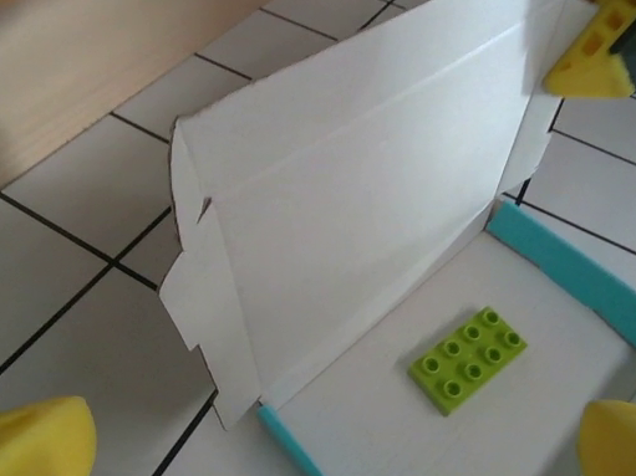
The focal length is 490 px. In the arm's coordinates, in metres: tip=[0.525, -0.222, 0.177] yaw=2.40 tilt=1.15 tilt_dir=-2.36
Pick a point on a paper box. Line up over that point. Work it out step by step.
Paper box: pixel (337, 187)
Where the gripper would land: below the picture
Error right in the picture ≈ 0.004 m
Error up in the picture ≈ 0.089 m
Picture right, in the arm's axes = (cos(yaw), sin(yaw)) = (cos(2.40), sin(2.40)) = (-0.737, 0.675)
Picture up, in the arm's axes = (-sin(yaw), cos(yaw)) = (-0.675, -0.737)
Move = error right × picture right + error up × picture up = 0.004 × (-0.737, 0.675) + 0.089 × (-0.675, -0.737) = (-0.063, -0.063) m
Goal = tip + move = (0.525, -0.222) + (-0.063, -0.063) = (0.462, -0.285) m
Distance to move = √((-0.063)² + (-0.063)²) = 0.089 m
Lined up before moving (within 0.02 m)? 0.089 ≥ 0.02, so no
